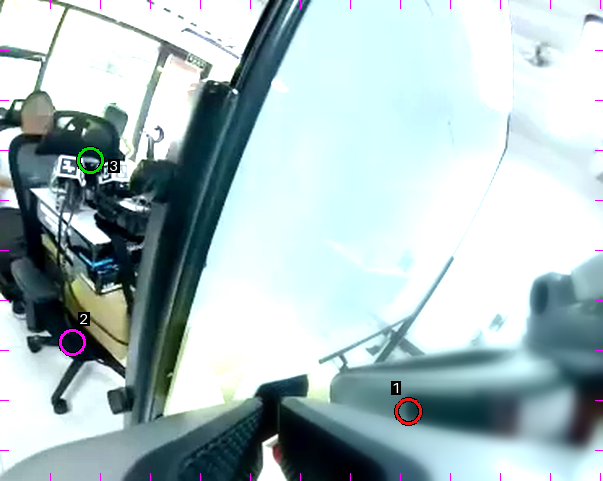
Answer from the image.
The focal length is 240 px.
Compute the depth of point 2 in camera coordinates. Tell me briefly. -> Point 2 sits about 55.3 cm away.
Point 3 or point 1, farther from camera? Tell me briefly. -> Farther: point 3
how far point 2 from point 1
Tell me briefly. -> approx 96.2 cm
